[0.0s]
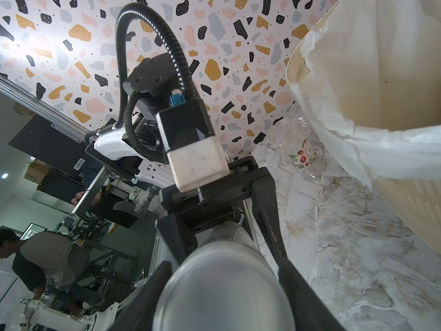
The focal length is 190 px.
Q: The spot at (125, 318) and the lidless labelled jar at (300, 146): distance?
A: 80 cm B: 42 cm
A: B
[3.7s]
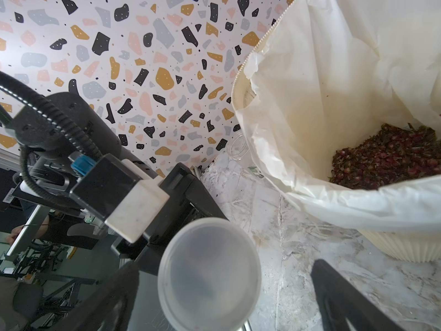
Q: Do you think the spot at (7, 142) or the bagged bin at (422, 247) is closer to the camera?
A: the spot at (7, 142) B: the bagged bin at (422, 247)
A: B
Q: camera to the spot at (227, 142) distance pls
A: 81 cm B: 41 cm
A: A
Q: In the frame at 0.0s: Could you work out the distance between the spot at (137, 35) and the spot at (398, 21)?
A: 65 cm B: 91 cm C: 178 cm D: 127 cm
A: A
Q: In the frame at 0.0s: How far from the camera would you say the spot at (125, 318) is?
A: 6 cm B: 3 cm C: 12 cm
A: A
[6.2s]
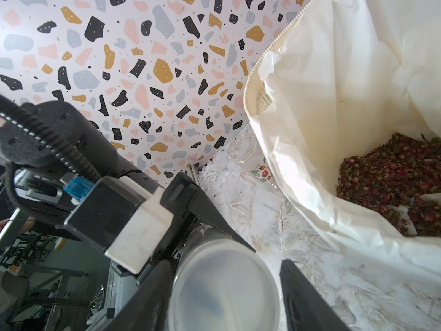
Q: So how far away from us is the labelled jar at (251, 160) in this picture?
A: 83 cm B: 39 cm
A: B
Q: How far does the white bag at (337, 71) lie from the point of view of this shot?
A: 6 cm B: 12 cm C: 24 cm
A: C
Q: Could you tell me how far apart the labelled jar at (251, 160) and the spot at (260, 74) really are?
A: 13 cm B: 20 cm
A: B
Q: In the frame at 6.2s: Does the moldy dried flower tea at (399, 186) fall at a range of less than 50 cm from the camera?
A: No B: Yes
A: B
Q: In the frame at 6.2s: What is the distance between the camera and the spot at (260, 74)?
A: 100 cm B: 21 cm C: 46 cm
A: B
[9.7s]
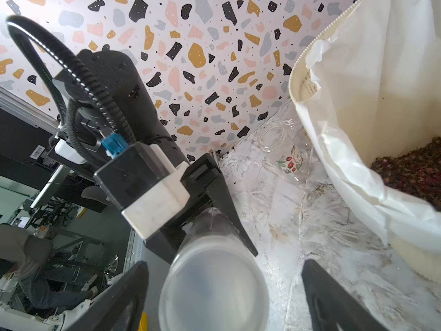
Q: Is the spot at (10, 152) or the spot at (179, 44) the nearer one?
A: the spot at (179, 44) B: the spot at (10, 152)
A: A
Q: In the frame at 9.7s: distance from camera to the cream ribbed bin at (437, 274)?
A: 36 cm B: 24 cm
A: B
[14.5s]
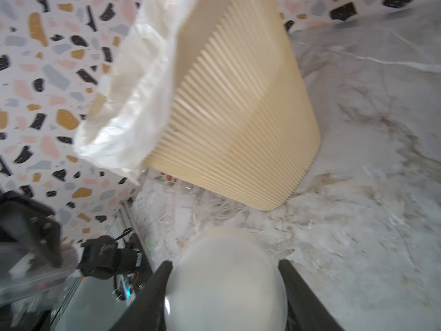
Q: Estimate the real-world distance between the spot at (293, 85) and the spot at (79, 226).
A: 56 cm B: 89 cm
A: B
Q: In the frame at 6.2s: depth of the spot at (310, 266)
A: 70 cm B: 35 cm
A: B
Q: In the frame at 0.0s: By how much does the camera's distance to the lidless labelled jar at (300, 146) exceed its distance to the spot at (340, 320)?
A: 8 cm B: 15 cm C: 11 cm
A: C
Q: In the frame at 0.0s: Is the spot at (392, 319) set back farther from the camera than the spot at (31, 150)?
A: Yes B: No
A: B
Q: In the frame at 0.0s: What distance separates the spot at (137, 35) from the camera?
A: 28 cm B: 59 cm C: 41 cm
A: B
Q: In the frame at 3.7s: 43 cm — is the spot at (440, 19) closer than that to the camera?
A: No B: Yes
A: B
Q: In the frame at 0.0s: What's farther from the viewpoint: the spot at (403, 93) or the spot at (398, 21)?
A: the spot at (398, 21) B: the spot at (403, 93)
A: B
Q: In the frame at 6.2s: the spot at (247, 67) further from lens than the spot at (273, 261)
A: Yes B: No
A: A
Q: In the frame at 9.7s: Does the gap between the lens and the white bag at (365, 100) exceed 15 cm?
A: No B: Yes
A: B
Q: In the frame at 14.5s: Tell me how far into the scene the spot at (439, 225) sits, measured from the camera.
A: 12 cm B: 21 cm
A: B
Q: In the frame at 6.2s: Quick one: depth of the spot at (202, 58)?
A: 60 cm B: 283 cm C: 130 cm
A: A
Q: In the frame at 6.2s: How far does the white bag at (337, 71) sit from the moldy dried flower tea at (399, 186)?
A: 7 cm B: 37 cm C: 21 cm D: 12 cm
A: C
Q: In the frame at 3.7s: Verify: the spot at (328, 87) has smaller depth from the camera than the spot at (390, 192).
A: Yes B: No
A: B
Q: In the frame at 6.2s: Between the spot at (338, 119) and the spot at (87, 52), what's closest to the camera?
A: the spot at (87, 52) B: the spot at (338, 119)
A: B
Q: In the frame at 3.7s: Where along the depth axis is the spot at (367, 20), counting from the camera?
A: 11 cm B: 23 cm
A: B
